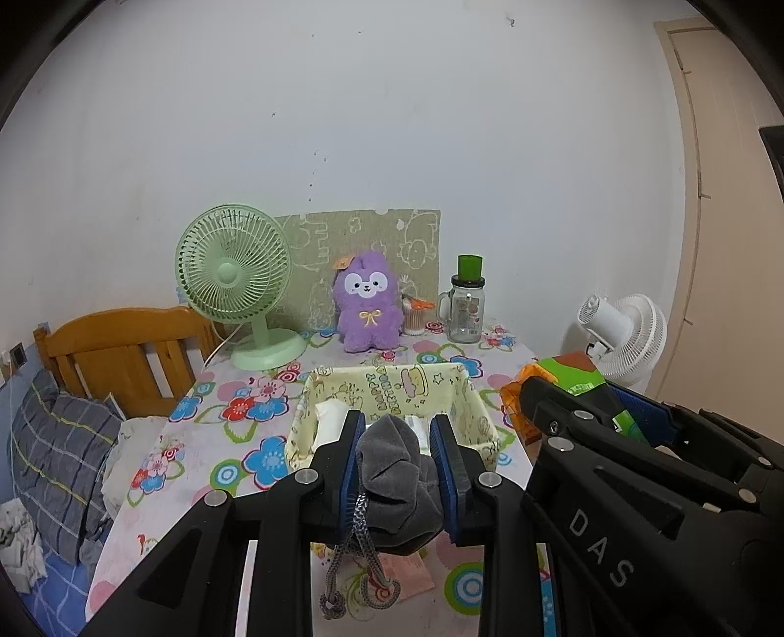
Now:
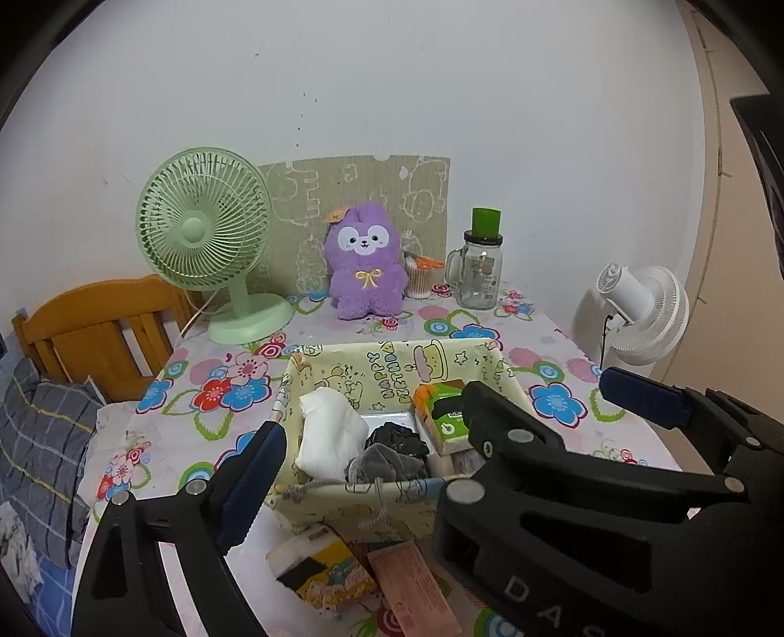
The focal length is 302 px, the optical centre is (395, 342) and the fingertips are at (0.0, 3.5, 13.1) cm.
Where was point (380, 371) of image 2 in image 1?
[376, 388]
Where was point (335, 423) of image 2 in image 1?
[342, 423]
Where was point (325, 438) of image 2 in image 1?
[334, 433]
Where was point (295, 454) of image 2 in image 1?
[311, 444]
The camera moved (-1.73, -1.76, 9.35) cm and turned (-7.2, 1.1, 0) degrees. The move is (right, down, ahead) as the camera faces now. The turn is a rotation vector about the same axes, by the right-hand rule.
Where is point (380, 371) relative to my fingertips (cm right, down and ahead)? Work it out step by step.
Match in image 1: (376, 388)
Lens distortion: small
With the camera's turn undone = (376, 388) rotated by (7.2, -1.1, 0) degrees = (370, 350)
Parallax in y = 350 - 371 = -21 px
Pixels from centre = 350 - 342 = 8 px
Depth = (focal length * move down - pixels from centre * move ahead) / parallax = (302 * (-1.76) - 8 * 9.35) / (-21) = (-531.52 - 74.8) / (-21) = -606.32 / (-21) = 28.9 cm
Right of the camera = (x - centre x) * depth / focal length = (380 - 395) * 28.9 / 302 = -1.4 cm
Down from the camera = (y - centre y) * depth / focal length = (371 - 342) * 28.9 / 302 = 2.8 cm
From the fingertips = (right, down, depth) - fingertips = (-1.4, 2.8, 28.9) - (0.0, 3.5, 13.1) = (-1.4, -0.7, 15.8) cm
Between the fingers? no
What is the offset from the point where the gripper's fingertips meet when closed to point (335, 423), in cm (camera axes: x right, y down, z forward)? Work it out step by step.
Match in image 1: (342, 423)
Lens distortion: small
With the camera's turn undone = (342, 423) rotated by (7.2, -1.1, 0) degrees = (337, 384)
Parallax in y = 384 - 423 = -39 px
Pixels from centre = 384 - 342 = 42 px
Depth = (focal length * move down - pixels from centre * move ahead) / parallax = (302 * (-1.76) - 42 * 9.35) / (-39) = (-531.52 - 392.7) / (-39) = -924.22 / (-39) = 23.7 cm
Right of the camera ≈ -4.9 cm
Down from the camera ≈ 6.7 cm
From the fingertips = (right, down, depth) - fingertips = (-4.9, 6.7, 23.7) - (0.0, 3.5, 13.1) = (-4.9, 3.2, 10.6) cm
Between the fingers? no
